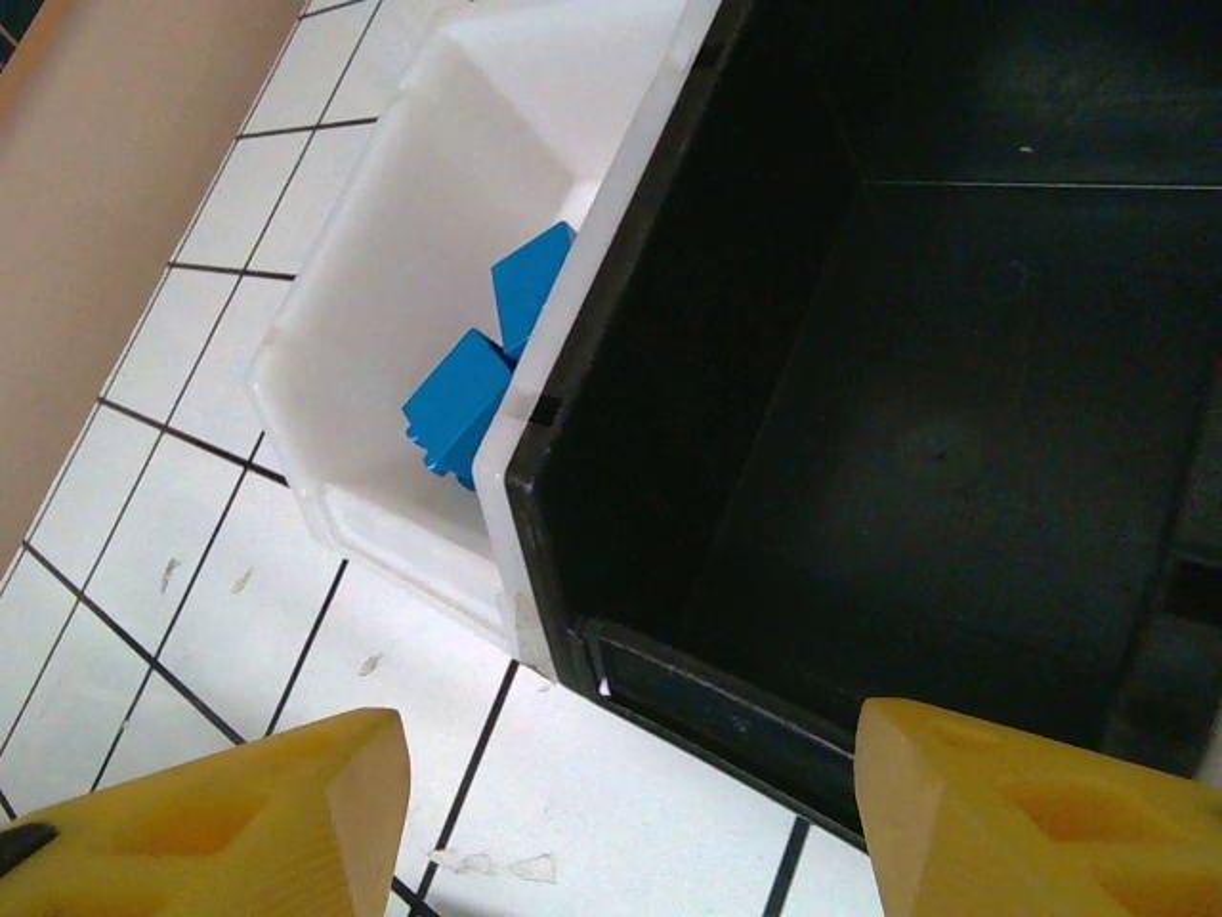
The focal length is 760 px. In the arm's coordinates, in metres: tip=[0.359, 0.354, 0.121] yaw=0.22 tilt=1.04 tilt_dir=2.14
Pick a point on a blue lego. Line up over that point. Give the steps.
Blue lego: at (451, 409)
Going straight down, the gripper lands at: (810, 783)
Gap right in the picture ~ -0.102 m
Gap up in the picture ~ 0.118 m
Picture right, in the arm's axes = (cos(yaw), sin(yaw)) = (cos(0.22), sin(0.22)) = (0.976, 0.218)
Picture up, in the arm's axes = (-sin(yaw), cos(yaw)) = (-0.218, 0.976)
Move = gap right * picture right + gap up * picture up = -0.102 * (0.976, 0.218) + 0.118 * (-0.218, 0.976) = (-0.125, 0.093) m
New position = tip + move = (0.359, 0.354) + (-0.125, 0.093) = (0.234, 0.447) m
Distance to move = sqrt((-0.125)**2 + 0.093**2) = 0.156 m
Already lined up (within 0.02 m)? 0.156 >= 0.02, so no
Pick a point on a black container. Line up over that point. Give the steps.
Black container: at (871, 438)
Going straight down, the gripper lands at: (810, 783)
Gap right in the picture ~ 0.019 m
Gap up in the picture ~ 0.085 m
Picture right, in the arm's axes = (cos(yaw), sin(yaw)) = (cos(0.22), sin(0.22)) = (0.976, 0.218)
Picture up, in the arm's axes = (-sin(yaw), cos(yaw)) = (-0.218, 0.976)
Move = gap right * picture right + gap up * picture up = 0.019 * (0.976, 0.218) + 0.085 * (-0.218, 0.976) = (0.000, 0.087) m
New position = tip + move = (0.359, 0.354) + (0.000, 0.087) = (0.359, 0.441) m
Distance to move = sqrt(0.000**2 + 0.087**2) = 0.087 m
Already lined up (within 0.02 m)? 0.087 >= 0.02, so no
